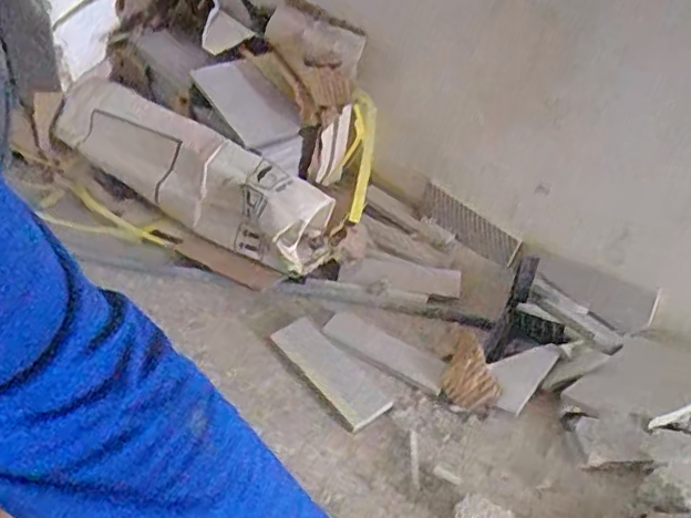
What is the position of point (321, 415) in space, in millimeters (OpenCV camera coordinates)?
(-24, 158, 655)

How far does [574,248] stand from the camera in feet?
2.642

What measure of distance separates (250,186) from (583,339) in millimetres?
417

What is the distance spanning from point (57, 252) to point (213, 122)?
62.8 cm

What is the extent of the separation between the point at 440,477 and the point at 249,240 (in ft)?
1.156

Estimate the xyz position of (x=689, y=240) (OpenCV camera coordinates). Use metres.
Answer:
(0.348, -0.018, 0.659)

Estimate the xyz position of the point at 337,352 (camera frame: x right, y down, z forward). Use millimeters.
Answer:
(-9, 104, 723)

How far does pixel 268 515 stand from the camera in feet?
1.013

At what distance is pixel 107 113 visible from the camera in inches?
35.80

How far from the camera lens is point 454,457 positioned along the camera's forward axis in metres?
0.634

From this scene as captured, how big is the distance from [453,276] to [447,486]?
0.953 feet

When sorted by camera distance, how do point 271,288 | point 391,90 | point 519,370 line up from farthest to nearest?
point 391,90, point 271,288, point 519,370

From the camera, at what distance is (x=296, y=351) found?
27.97 inches

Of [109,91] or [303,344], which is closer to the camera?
[303,344]

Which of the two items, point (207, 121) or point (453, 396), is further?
point (207, 121)

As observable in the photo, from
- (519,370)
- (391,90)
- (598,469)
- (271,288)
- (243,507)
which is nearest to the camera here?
(243,507)

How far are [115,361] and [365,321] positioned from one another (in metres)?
0.492

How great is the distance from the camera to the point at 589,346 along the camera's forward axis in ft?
2.305

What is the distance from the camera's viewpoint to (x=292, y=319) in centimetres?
76.7

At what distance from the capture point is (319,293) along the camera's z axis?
79.0cm

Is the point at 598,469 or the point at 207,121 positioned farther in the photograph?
the point at 207,121

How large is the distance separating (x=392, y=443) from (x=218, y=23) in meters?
0.679

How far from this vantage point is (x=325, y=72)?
2.792ft
